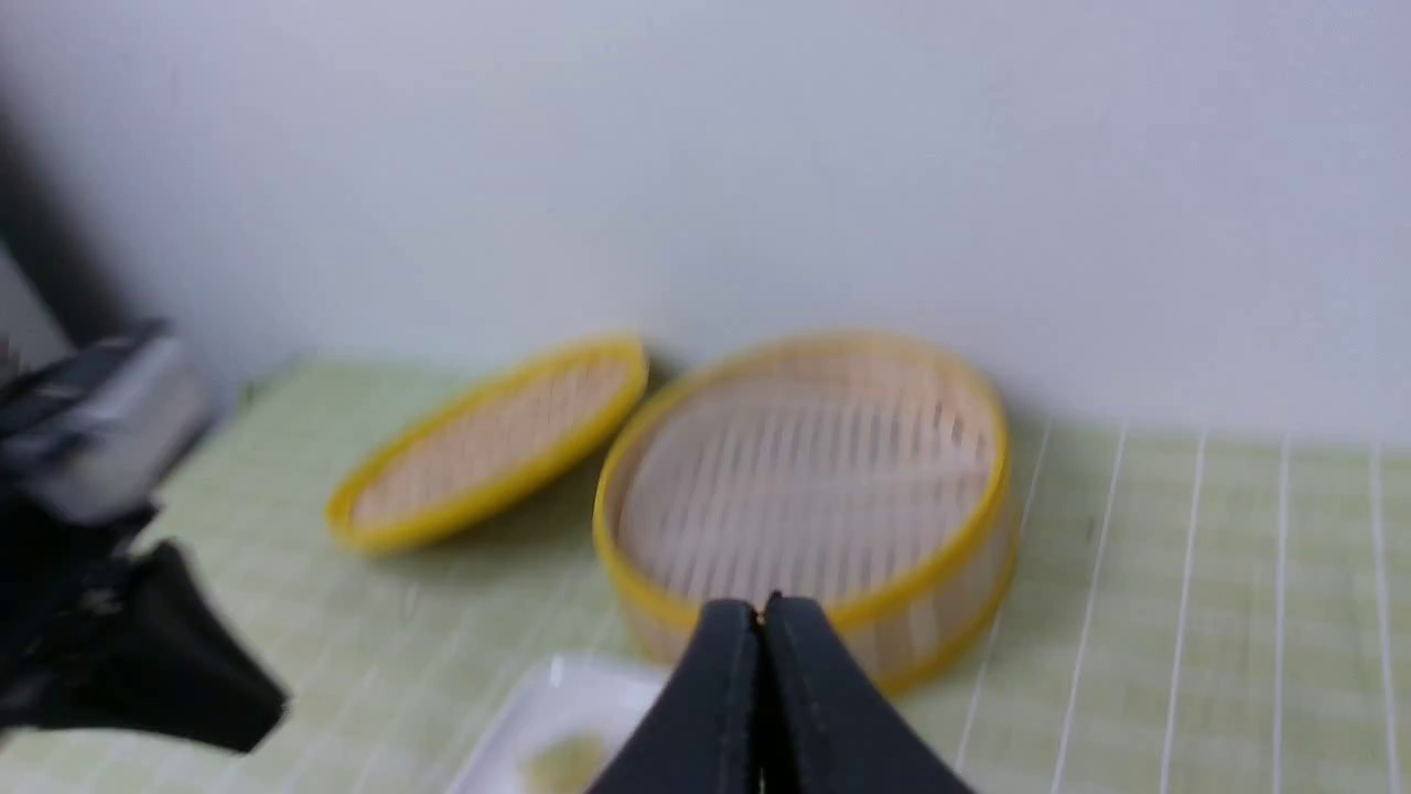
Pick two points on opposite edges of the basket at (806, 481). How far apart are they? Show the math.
Physical size ≈ 26.1 cm
Edge pixels: (602, 476), (1016, 530)
Size in pixels = √((1016 - 602)² + (530 - 476)²) = 418 px
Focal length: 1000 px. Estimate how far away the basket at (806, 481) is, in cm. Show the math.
Distance = focal length · physical size / size in pixels = 1000 · 26.1 / 418 = 62.4 cm
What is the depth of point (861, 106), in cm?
61.0
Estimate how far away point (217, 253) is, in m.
0.950
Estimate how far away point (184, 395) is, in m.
0.313
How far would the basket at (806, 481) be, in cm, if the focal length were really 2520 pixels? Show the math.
Distance = focal length · physical size / size in pixels = 2520 · 26.1 / 418 = 157.3 cm
